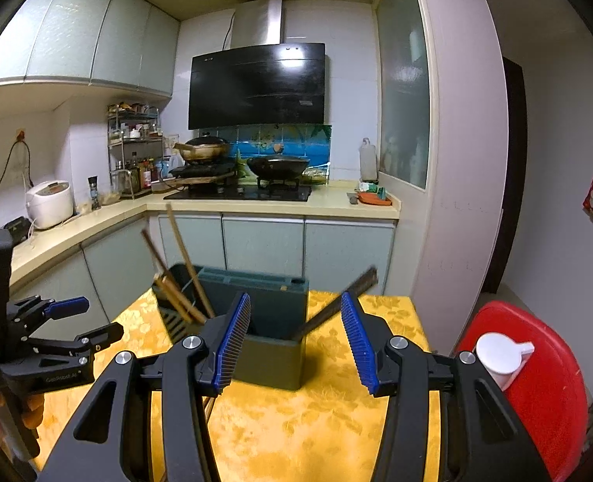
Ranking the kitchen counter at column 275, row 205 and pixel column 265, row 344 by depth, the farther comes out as the kitchen counter at column 275, row 205.
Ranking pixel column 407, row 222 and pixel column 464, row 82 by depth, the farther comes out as pixel column 407, row 222.
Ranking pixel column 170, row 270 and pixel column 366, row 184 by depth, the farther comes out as pixel column 366, row 184.
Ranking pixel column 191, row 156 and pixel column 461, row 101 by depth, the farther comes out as pixel column 191, row 156.
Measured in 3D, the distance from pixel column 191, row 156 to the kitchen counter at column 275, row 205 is 0.561 m.
